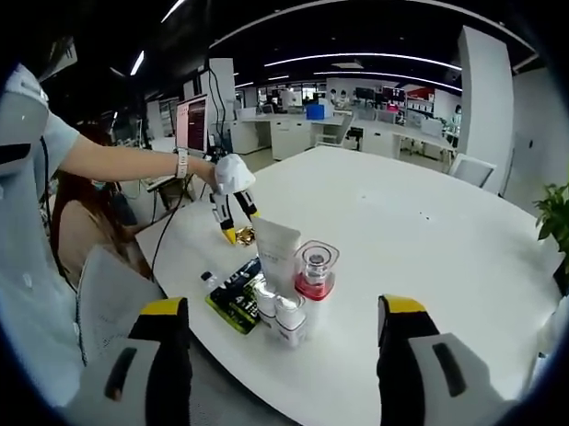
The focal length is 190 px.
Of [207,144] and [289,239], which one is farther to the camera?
[207,144]

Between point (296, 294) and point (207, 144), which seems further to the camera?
point (207, 144)

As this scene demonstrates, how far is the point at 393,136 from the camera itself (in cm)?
189.2

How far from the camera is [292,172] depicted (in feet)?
2.684

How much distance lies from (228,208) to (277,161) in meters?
2.853

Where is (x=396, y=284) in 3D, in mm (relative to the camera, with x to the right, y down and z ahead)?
(213, 137, 308)

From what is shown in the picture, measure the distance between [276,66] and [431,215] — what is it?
5847 mm

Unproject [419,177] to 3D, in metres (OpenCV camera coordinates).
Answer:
(0.630, -0.168, 0.738)

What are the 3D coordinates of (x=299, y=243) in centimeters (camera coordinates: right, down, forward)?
(1.5, 2.9, 18.6)

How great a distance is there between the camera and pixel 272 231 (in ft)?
0.633

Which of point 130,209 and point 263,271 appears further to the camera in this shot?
point 130,209

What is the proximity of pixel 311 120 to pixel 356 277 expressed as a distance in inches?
103.15

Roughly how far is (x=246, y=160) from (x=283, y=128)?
36.08 inches

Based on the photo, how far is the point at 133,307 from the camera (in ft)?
0.810

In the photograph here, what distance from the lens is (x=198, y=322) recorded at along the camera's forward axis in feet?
0.887

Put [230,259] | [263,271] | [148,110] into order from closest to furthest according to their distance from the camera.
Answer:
[263,271] < [230,259] < [148,110]

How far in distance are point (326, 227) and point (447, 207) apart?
0.483 metres

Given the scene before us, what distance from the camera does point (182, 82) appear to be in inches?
18.08

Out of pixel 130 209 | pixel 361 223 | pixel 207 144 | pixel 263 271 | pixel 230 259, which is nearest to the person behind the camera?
pixel 263 271

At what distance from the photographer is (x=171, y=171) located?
346 mm

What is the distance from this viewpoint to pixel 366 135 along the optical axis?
2064 mm

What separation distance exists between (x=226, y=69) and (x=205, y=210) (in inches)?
171.85

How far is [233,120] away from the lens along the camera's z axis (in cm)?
344.7
